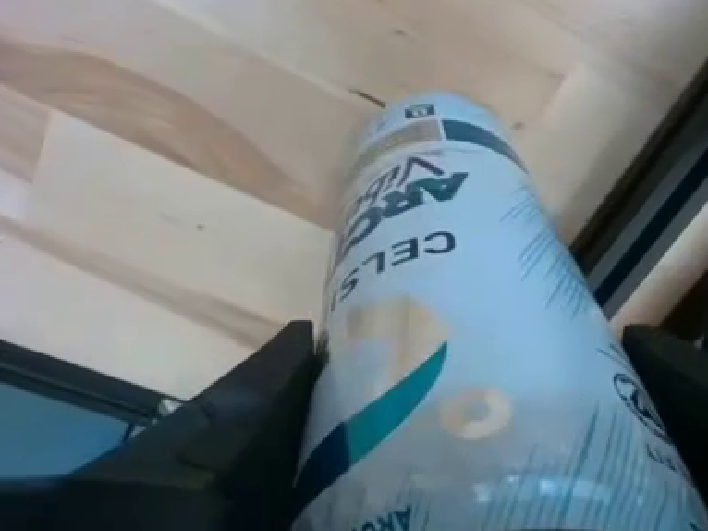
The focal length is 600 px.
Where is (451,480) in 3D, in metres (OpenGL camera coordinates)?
(0.011, -0.023, -0.063)

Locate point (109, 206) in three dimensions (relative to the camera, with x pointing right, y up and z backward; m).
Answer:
(-0.082, 0.021, -0.218)

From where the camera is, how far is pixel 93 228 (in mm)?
223

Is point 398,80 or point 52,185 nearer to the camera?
point 398,80

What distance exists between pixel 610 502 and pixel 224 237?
7.13 inches

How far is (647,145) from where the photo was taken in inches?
7.61

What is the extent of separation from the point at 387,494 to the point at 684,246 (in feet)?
0.606

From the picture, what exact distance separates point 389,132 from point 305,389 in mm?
77

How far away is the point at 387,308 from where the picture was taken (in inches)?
3.50

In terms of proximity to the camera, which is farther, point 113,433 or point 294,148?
point 113,433

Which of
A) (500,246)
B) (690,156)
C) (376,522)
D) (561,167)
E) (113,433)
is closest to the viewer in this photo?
(376,522)

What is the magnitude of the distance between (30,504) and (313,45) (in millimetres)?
166

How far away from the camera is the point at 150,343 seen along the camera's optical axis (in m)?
0.250

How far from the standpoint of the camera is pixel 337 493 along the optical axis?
7.0 centimetres

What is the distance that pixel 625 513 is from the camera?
60 mm

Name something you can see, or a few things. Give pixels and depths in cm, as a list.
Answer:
- white Arctic can (468, 372): 7.3 cm

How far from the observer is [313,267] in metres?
0.227

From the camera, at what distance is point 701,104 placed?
0.176 m
